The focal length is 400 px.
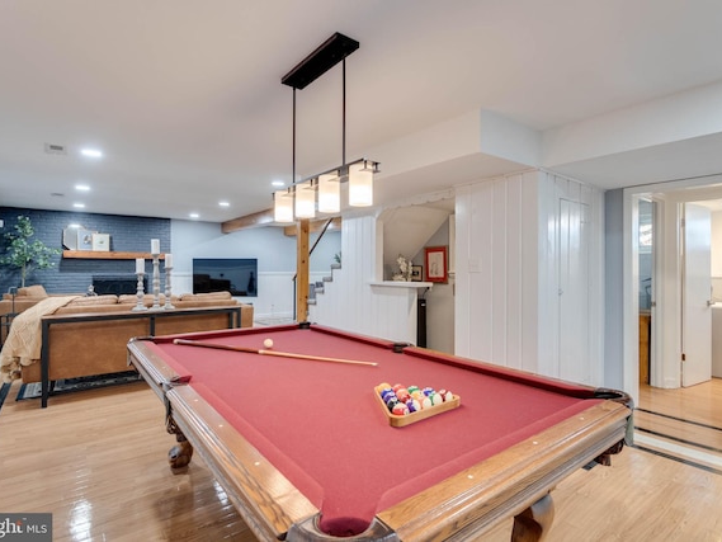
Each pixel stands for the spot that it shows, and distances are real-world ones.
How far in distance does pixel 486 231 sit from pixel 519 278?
0.51 meters

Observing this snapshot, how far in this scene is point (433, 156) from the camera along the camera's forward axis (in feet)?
9.76

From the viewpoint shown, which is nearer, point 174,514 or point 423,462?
point 423,462

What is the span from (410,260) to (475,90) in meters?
3.38

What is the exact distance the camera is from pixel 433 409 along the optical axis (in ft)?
4.18

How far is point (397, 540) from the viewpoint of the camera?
0.66 meters

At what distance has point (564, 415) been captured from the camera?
1.22 meters

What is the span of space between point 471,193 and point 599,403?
2.55m

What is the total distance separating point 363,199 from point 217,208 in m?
5.58

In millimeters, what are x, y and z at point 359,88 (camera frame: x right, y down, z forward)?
(-6, -1101, 2384)

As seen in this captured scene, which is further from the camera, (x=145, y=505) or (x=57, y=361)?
(x=57, y=361)

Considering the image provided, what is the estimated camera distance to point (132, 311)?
3977mm

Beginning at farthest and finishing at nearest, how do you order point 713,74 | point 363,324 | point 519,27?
point 363,324, point 713,74, point 519,27

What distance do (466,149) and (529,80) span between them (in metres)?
0.59

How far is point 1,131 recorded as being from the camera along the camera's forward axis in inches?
124

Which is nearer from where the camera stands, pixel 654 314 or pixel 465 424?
pixel 465 424

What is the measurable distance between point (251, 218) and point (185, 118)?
4.89 m

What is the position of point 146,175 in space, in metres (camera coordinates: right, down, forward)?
(-2.49, -1.10, 4.65)

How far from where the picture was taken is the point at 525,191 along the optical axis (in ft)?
10.3

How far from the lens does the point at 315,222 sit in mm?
7304

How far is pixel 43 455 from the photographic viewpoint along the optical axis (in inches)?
101

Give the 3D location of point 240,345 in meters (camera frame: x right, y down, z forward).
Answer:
(-0.74, 0.46, 2.47)

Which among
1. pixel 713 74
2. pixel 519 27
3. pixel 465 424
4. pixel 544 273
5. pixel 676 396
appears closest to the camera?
pixel 465 424
